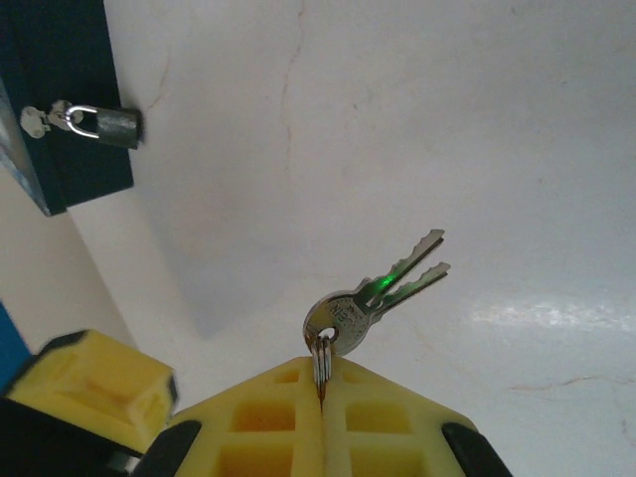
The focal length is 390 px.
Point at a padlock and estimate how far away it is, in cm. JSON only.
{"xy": [117, 124], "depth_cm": 28.3}
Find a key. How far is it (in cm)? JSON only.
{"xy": [348, 312], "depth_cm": 8.9}
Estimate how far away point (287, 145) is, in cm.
19.3
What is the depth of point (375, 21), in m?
0.136
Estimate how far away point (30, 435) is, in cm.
15.2
